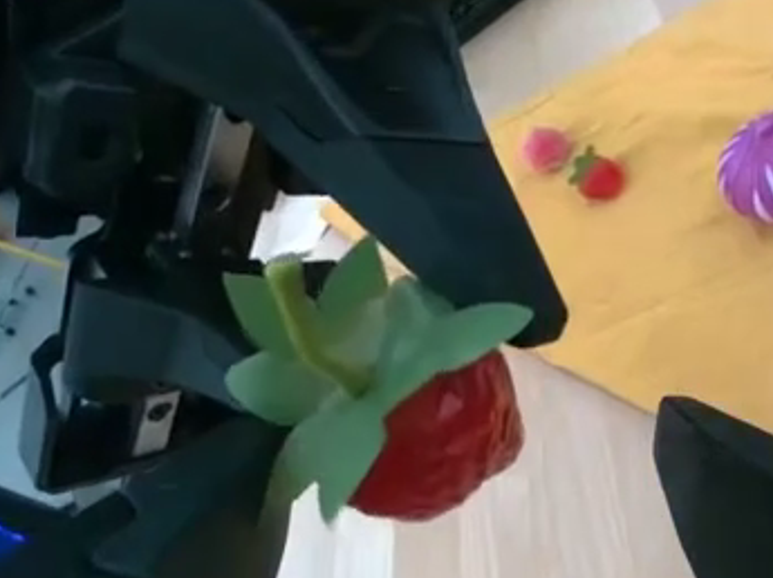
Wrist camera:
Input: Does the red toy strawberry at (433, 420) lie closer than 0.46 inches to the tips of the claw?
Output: Nope
